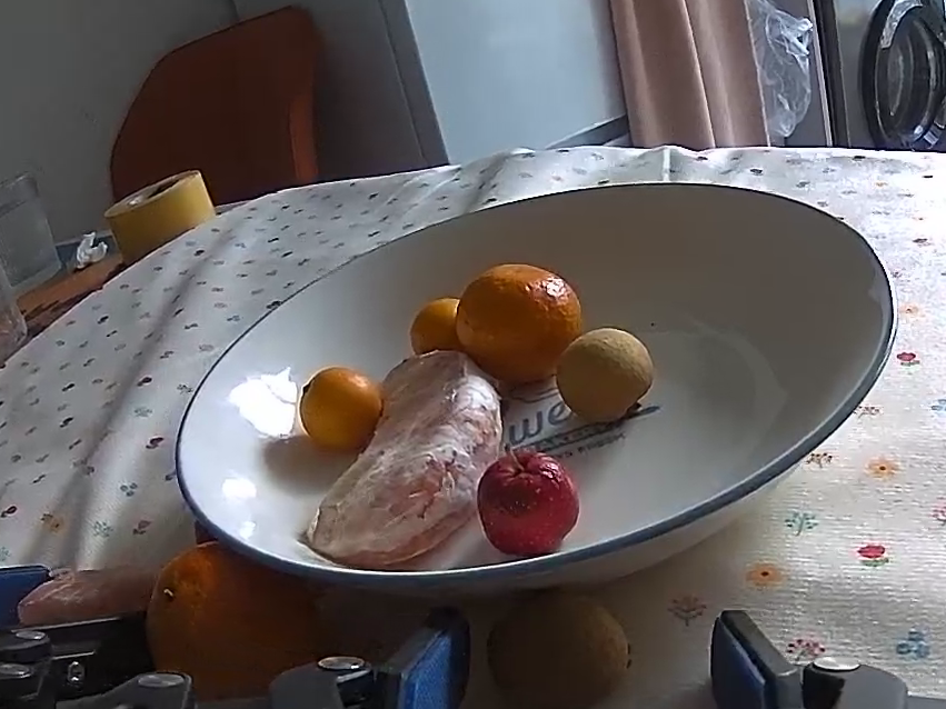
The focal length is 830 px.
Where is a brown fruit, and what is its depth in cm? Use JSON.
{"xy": [560, 650], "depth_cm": 15.6}
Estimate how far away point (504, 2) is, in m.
0.980
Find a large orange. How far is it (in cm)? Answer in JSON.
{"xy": [517, 315], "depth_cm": 24.4}
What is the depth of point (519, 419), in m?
0.247
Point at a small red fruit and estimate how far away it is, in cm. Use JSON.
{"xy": [529, 510], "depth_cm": 18.7}
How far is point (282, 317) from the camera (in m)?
0.275
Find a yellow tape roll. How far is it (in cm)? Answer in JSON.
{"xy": [177, 205], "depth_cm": 51.5}
